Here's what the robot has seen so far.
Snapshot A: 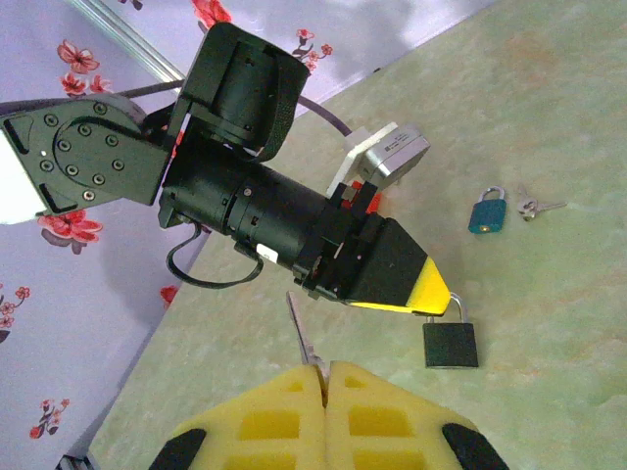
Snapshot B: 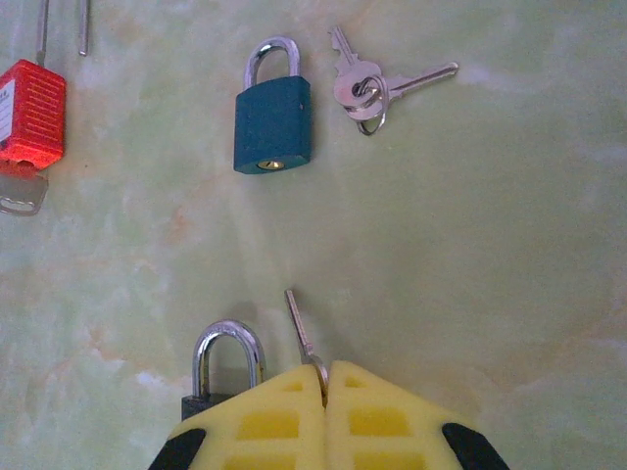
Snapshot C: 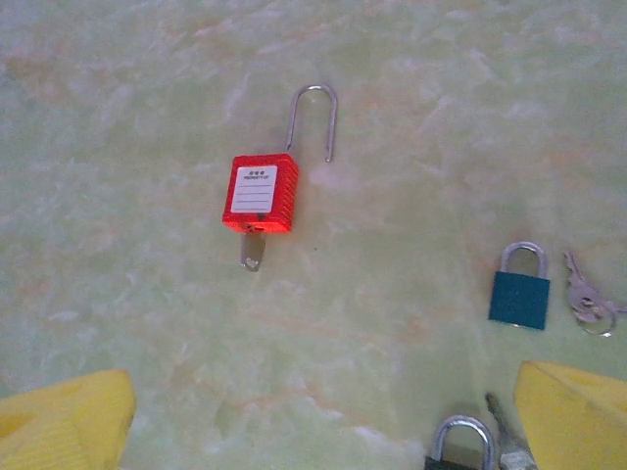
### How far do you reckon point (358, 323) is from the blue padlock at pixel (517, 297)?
81 millimeters.

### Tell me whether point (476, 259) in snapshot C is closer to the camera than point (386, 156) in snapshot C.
Yes.

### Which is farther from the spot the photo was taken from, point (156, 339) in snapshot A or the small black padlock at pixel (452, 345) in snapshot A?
Point (156, 339) in snapshot A.

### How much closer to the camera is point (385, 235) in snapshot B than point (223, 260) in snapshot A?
545 millimeters.

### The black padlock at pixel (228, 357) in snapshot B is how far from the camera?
121 millimeters.

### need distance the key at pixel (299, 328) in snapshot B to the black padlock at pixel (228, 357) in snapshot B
29 millimeters.

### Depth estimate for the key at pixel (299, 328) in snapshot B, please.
108 millimeters.

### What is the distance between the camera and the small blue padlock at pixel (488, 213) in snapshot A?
293 millimeters.

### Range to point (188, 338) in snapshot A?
571 millimeters.

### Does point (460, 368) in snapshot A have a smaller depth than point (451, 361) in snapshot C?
No.

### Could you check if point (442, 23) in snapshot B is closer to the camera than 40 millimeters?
No.

